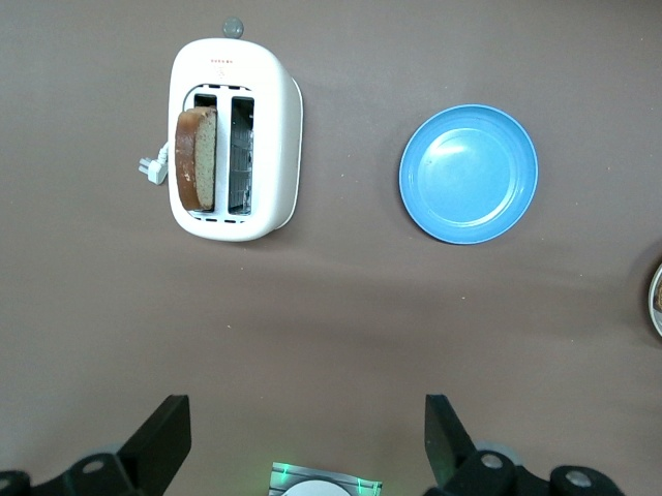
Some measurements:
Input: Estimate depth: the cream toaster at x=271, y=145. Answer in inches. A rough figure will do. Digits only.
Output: 17
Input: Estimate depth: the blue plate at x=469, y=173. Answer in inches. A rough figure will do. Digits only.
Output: 23
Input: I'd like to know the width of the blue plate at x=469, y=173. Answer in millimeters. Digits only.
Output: 199
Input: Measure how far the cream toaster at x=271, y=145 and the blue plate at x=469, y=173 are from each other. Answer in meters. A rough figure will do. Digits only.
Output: 0.30
